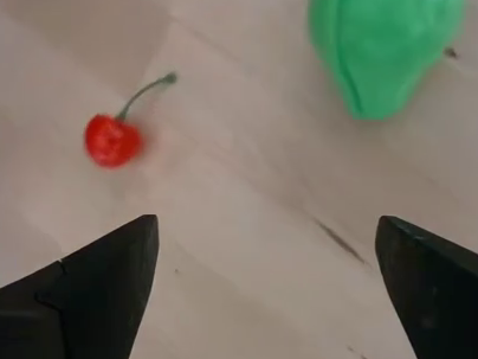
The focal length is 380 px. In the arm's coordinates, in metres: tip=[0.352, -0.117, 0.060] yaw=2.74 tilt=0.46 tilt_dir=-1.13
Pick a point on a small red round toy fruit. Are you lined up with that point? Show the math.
Small red round toy fruit: at (111, 136)
Where the gripper would land: (308, 203)
Error right in the image ~ -0.086 m
Error up in the image ~ 0.030 m
Image right, in the arm's axes = (cos(yaw), sin(yaw)) = (cos(2.74), sin(2.74)) = (-0.920, 0.391)
Image up, in the arm's axes = (-sin(yaw), cos(yaw)) = (-0.391, -0.920)
Move = error right * image right + error up * image up = -0.086 * (-0.920, 0.391) + 0.030 * (-0.391, -0.920) = (0.067, -0.061) m
Target = tip + move = (0.352, -0.117) + (0.067, -0.061) = (0.419, -0.178) m
Length of the move = sqrt(0.067**2 + (-0.061)**2) = 0.091 m
Lined up (within 0.02 m)? 0.091 >= 0.02, so no
